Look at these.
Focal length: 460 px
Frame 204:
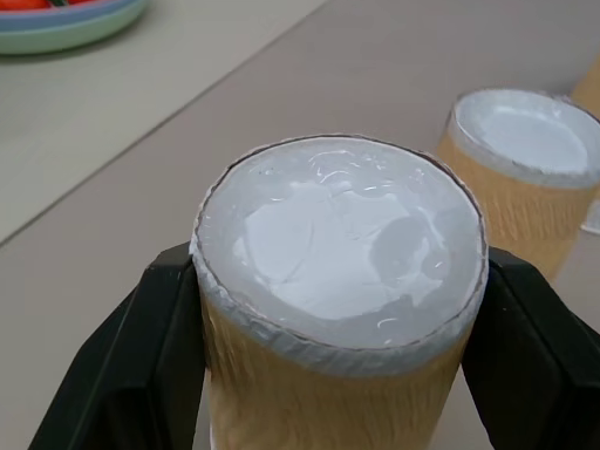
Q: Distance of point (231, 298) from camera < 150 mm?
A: Yes
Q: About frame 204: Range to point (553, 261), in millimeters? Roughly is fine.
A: 166 mm
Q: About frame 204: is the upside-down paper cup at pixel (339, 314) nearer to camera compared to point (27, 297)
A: Yes
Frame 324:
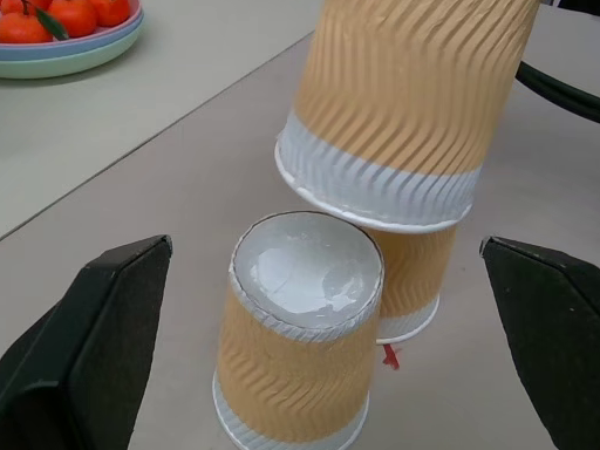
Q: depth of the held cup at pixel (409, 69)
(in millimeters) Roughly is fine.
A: 130 mm
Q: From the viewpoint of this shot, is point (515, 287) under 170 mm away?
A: Yes
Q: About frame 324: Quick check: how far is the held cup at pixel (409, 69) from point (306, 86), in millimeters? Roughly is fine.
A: 36 mm
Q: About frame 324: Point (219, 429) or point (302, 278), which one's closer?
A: Point (302, 278)
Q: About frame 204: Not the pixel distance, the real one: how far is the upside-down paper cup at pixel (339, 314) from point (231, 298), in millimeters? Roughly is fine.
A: 16 mm
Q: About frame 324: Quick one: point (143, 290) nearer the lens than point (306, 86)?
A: Yes
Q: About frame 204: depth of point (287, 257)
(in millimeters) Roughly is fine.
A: 78 mm
